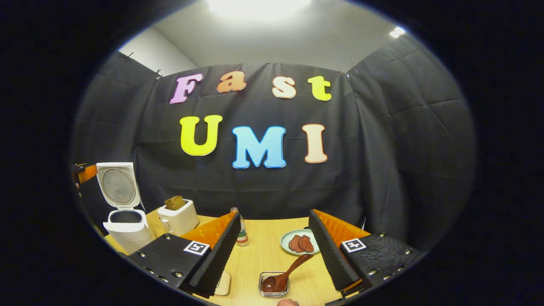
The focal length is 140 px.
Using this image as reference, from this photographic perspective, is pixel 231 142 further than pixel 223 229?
Yes

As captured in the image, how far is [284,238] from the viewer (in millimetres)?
505

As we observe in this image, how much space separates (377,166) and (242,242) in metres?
0.91

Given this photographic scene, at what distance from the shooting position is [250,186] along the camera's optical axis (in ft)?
2.92

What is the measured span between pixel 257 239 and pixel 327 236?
58.8cm

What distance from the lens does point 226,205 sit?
869mm

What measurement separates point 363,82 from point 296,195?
4.039ft

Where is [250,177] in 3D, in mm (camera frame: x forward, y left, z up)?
(894, 145, -169)

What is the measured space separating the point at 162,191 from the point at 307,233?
1100 millimetres

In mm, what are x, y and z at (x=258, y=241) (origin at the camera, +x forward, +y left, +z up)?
(504, 63, -444)

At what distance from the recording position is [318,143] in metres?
0.93

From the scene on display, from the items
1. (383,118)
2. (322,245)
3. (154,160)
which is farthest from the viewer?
(154,160)

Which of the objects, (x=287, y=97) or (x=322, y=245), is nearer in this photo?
(x=322, y=245)

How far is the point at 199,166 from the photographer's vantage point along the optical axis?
87.1 centimetres

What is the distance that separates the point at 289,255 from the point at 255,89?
1172 millimetres

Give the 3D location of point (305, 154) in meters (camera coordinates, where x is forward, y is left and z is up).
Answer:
(0.923, -0.228, 0.003)

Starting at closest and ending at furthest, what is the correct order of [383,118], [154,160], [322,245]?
[322,245]
[383,118]
[154,160]

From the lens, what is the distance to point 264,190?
89.1cm

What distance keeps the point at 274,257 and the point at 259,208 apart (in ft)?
1.65

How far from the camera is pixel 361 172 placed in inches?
32.77

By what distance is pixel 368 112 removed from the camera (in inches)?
32.67

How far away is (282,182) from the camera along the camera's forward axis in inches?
35.40

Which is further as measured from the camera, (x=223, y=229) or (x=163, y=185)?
(x=163, y=185)
